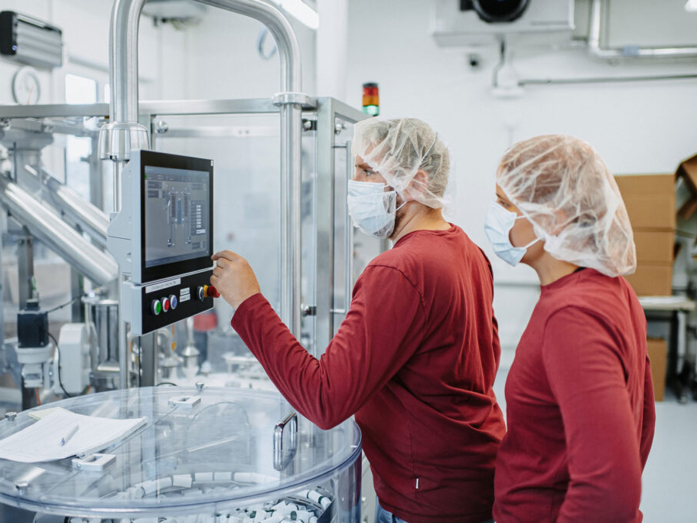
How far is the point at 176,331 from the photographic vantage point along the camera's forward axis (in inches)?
103

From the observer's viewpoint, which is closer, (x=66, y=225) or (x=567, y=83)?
(x=66, y=225)

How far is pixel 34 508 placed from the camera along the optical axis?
1025 millimetres

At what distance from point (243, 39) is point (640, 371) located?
4856 mm

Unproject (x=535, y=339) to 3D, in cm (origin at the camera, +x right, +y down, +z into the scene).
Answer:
(28, 12, 95)

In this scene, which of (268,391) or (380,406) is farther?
(268,391)

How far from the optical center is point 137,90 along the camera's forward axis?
113 centimetres

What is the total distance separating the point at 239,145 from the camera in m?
2.59

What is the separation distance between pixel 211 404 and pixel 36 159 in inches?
46.5

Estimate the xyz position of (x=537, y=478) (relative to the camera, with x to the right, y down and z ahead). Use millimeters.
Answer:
(289, 332, 975)

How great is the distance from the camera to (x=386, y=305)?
3.48ft

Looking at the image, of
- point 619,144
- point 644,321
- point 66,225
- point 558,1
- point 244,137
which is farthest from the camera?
point 619,144

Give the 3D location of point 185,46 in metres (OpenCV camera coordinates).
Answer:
(-1.37, -1.81, 5.31)

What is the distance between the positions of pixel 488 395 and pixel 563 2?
338cm

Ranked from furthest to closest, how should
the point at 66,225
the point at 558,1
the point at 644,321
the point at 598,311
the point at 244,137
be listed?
the point at 558,1
the point at 244,137
the point at 66,225
the point at 644,321
the point at 598,311

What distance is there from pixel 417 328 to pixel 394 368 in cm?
8

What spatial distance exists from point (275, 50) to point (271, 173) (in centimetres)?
248

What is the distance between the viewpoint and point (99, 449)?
3.98 feet

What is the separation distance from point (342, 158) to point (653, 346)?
3.25m

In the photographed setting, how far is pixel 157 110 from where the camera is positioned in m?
1.76

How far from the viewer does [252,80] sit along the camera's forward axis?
5230 millimetres

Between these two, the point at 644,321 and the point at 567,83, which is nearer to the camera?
the point at 644,321

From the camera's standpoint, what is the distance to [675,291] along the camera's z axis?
4.60 meters
